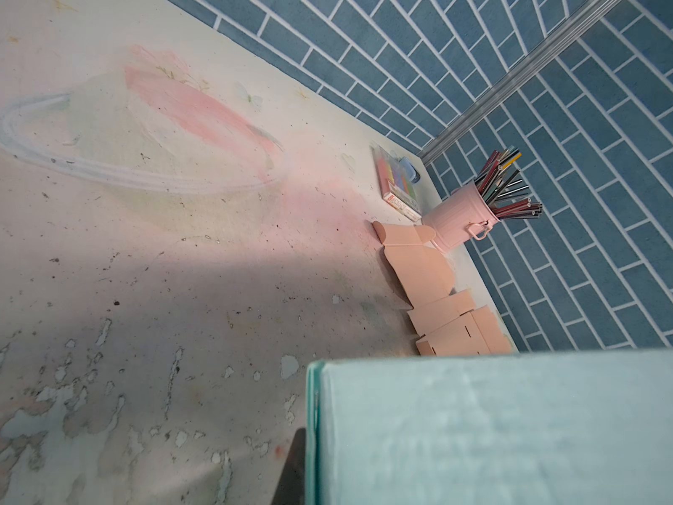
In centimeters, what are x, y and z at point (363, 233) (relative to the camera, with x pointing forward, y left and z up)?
(43.9, -3.9, 2.4)

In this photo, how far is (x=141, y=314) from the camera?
183 millimetres

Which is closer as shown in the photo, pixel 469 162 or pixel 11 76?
pixel 11 76

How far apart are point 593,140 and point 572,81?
0.469 ft

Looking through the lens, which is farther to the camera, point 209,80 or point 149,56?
point 209,80

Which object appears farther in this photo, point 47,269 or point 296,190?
point 296,190

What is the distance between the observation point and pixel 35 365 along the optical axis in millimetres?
137

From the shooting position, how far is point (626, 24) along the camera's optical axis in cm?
66.3

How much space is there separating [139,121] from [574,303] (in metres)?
0.841

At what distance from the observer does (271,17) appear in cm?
48.2

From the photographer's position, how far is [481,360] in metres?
0.067

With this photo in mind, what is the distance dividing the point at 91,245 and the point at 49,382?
8.4 cm

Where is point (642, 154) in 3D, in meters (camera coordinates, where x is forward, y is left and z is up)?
(0.615, -0.595, 0.176)

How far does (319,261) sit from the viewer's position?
336 millimetres

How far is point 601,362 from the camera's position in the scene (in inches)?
2.63

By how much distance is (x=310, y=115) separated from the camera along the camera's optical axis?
1.670ft

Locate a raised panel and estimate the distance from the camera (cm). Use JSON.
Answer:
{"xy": [514, 427], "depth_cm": 5.6}

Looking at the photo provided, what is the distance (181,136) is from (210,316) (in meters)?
0.181
